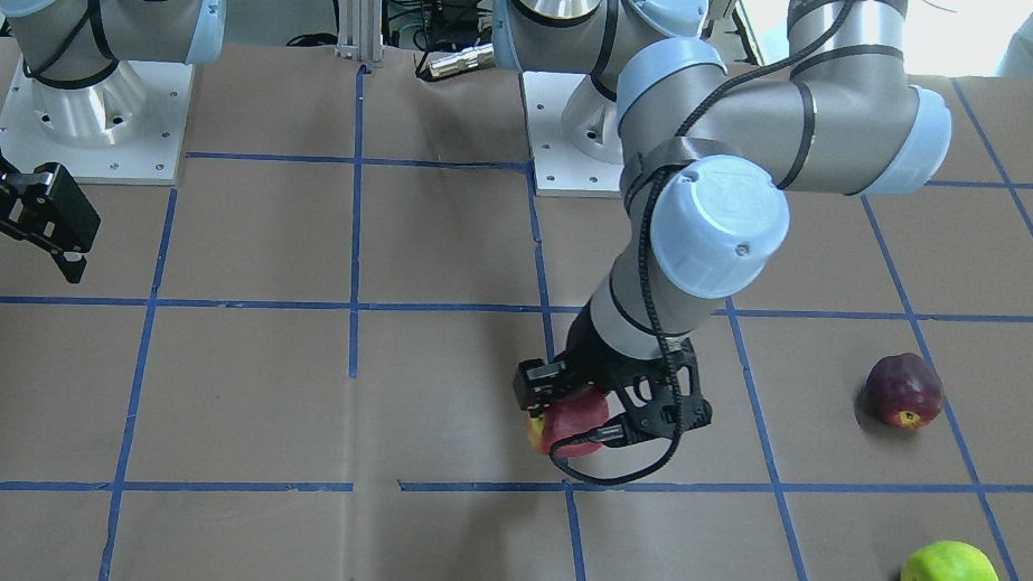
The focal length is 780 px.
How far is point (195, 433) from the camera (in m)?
0.877
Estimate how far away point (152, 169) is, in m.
1.052
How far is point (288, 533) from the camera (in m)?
0.825
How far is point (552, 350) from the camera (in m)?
0.951
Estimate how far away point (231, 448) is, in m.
0.870
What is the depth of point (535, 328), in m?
0.970
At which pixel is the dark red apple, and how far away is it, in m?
(903, 390), 0.872 m
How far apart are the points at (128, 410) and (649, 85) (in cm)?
65.0
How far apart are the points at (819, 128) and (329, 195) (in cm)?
65.9
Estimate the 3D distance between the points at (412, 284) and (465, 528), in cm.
32.5
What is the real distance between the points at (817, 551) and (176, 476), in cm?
69.7
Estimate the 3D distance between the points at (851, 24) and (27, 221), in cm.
56.7
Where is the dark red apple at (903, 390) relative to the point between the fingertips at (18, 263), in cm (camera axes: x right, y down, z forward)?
83.9, 10.0, 29.7
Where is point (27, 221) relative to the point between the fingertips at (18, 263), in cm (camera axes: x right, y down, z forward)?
3.9, -1.9, -6.4
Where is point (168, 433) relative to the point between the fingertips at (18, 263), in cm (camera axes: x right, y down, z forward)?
1.6, 14.9, 29.9
